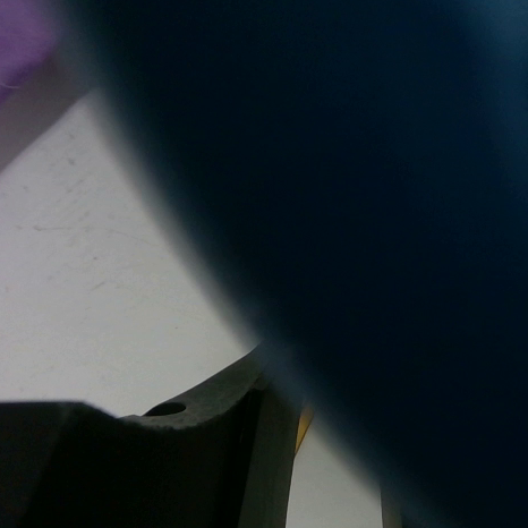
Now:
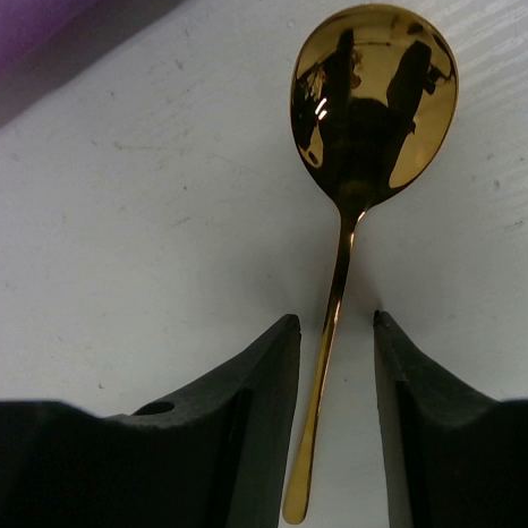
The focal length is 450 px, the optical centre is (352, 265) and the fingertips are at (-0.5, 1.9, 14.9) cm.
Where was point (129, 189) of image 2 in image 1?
[52, 262]
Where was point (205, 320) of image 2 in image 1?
[133, 367]
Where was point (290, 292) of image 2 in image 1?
[196, 338]
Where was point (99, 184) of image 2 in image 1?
[28, 259]
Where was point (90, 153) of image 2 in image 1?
[16, 236]
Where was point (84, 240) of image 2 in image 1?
[25, 306]
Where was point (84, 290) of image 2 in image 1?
[32, 347]
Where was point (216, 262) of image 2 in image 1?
[132, 317]
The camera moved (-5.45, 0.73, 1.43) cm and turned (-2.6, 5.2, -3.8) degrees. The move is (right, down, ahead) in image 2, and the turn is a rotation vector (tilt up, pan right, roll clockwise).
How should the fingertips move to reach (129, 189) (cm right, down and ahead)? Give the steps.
Same point in image 1: (52, 262)
Lens distortion: small
Without the rotation = (52, 262) rotated by (2.6, -5.2, 3.8) degrees = (-10, 218)
Parallax in x = -10 − 129 = -139 px
Pixels from centre = -10 − 352 = -362 px
Depth = (focal length × move right − pixels from centre × move ahead) / parallax = (450 × (-5.45) − (-362) × 1.43) / (-139) = (-2452.5 − (-517.66)) / (-139) = -1934.84 / (-139) = 13.9 cm
Right of the camera = (x − centre x) × depth / focal length = (129 − 352) × 13.9 / 450 = -6.9 cm
Down from the camera = (y − centre y) × depth / focal length = (189 − 265) × 13.9 / 450 = -2.3 cm
From the fingertips = (right, down, depth) − fingertips = (-6.9, -2.3, 13.9) − (-0.5, 1.9, 14.9) = (-6.4, -4.2, -1.0) cm
Would closing now pinch that exact spot? no
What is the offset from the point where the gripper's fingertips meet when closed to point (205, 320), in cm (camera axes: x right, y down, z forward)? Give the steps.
Same point in image 1: (133, 367)
Lens distortion: small
Without the rotation = (133, 367) rotated by (2.6, -5.2, 3.8) degrees = (76, 334)
Parallax in x = 76 − 205 = -129 px
Pixels from centre = 76 − 352 = -276 px
Depth = (focal length × move right − pixels from centre × move ahead) / parallax = (450 × (-5.45) − (-276) × 1.43) / (-129) = (-2452.5 − (-394.68)) / (-129) = -2057.82 / (-129) = 16.0 cm
Right of the camera = (x − centre x) × depth / focal length = (205 − 352) × 16.0 / 450 = -5.2 cm
Down from the camera = (y − centre y) × depth / focal length = (320 − 265) × 16.0 / 450 = 2.0 cm
From the fingertips = (right, down, depth) − fingertips = (-5.2, 2.0, 16.0) − (-0.5, 1.9, 14.9) = (-4.7, 0.1, 1.1) cm
Would closing now pinch that exact spot? maybe
